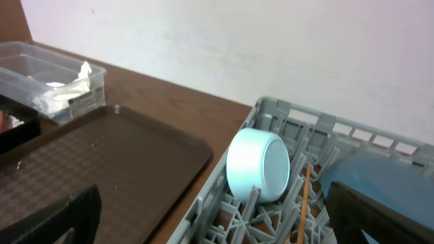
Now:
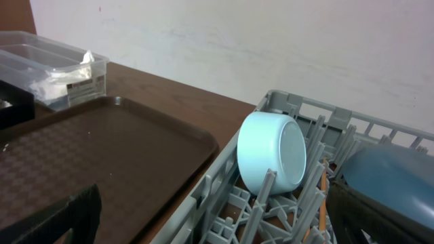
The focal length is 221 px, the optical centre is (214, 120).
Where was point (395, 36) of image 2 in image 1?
[379, 42]
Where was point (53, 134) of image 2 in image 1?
[59, 148]
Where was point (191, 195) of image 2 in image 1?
[186, 218]
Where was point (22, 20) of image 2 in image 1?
[15, 22]
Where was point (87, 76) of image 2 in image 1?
[86, 89]
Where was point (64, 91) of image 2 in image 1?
[65, 104]
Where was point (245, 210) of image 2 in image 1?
[236, 217]
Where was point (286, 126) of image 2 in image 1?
[270, 144]
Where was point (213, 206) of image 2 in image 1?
[207, 217]
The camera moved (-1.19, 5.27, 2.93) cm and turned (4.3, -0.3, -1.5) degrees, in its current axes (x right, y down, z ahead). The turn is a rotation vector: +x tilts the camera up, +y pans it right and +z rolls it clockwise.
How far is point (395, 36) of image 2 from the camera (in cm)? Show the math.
In image 1: (379, 42)
Lens distortion: small
Without the rotation = (379, 42) rotated by (-4.3, 0.3, 1.5) degrees = (379, 64)
Shift in y = 64 − 36 = 28 px
Pixels from centre = 64 − 120 = -56 px
Depth = (focal length × move down − pixels from centre × move ahead) ÷ shift = (221 × 5.27 − (-56) × 2.93) ÷ 28 = (1164.67 − (-164.08)) ÷ 28 = 1328.75 ÷ 28 = 47.5 cm
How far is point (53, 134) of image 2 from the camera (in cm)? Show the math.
In image 1: (59, 148)
Lens distortion: small
Without the rotation = (59, 148) rotated by (-4.3, 0.3, 1.5) degrees = (58, 161)
Shift in y = 161 − 134 = 27 px
Pixels from centre = 161 − 120 = 41 px
Depth = (focal length × move down − pixels from centre × move ahead) ÷ shift = (221 × 5.27 − 41 × 2.93) ÷ 27 = (1164.67 − 120.13) ÷ 27 = 1044.54 ÷ 27 = 38.7 cm
